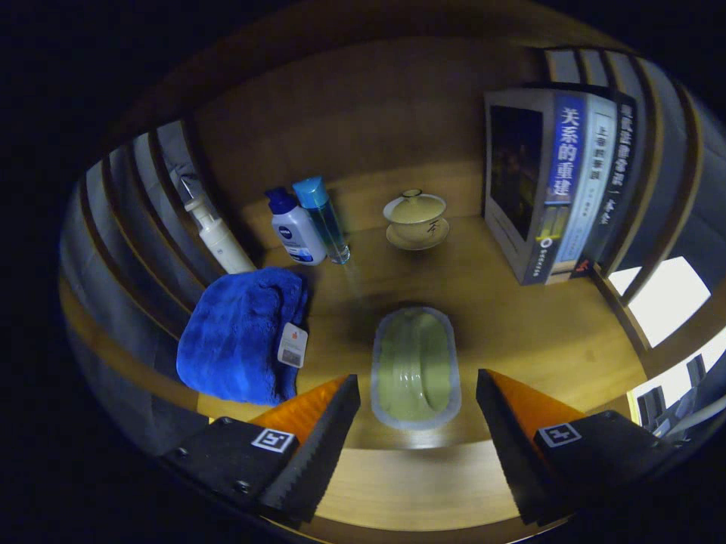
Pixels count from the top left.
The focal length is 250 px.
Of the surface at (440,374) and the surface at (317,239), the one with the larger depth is the surface at (317,239).
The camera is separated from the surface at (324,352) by 10.5 in.
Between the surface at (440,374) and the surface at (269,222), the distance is 16.2 in.
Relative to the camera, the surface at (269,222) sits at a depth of 17.4 in.
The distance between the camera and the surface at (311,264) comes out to 15.6 in.
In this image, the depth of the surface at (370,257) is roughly 15.0 in.
